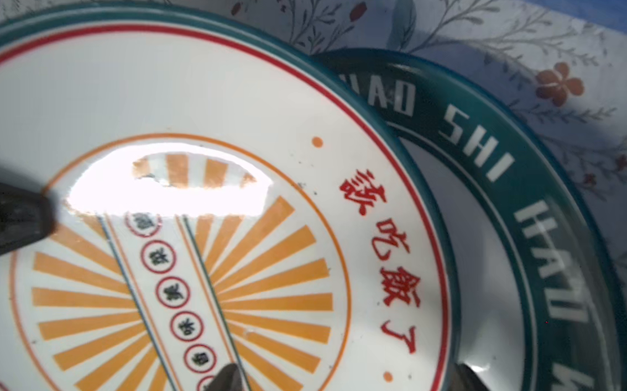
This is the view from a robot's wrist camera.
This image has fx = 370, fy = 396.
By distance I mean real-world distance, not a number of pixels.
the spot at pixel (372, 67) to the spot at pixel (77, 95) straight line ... 100mm.
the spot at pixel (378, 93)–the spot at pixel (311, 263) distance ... 66mm.
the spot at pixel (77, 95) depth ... 126mm.
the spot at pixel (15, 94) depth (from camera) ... 125mm.
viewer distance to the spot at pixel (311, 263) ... 138mm.
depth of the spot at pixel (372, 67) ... 138mm.
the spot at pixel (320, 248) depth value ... 136mm.
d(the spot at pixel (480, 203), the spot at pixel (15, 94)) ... 156mm.
